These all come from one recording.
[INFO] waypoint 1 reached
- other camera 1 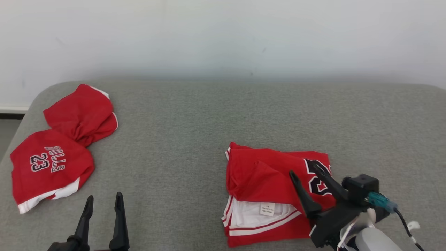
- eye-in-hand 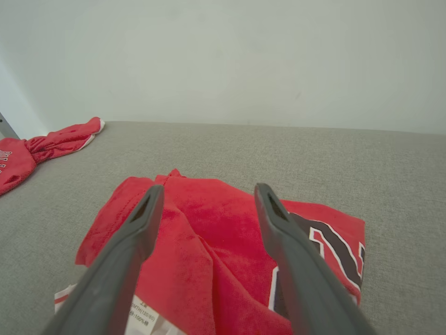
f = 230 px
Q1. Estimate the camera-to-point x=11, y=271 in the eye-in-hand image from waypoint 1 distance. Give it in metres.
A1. 0.232 m

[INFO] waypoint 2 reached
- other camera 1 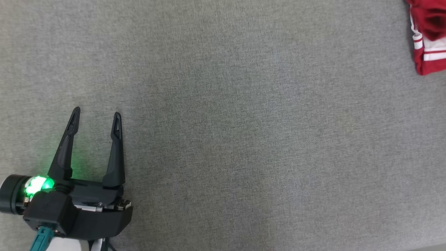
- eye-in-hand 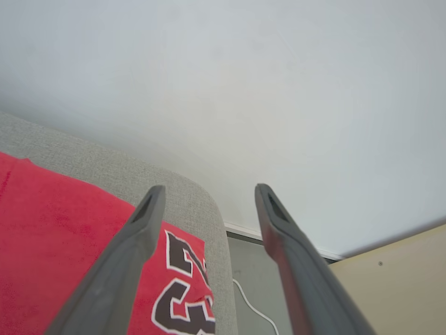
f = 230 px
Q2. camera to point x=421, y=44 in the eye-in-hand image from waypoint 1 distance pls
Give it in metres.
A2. 0.385 m

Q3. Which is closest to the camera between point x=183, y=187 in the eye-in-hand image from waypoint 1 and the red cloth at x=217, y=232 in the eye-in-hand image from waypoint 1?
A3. the red cloth at x=217, y=232 in the eye-in-hand image from waypoint 1

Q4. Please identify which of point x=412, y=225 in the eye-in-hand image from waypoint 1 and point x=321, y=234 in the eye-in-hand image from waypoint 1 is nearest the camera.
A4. point x=321, y=234 in the eye-in-hand image from waypoint 1

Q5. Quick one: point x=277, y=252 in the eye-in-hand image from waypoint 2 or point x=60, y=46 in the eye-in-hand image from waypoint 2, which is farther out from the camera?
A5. point x=60, y=46 in the eye-in-hand image from waypoint 2

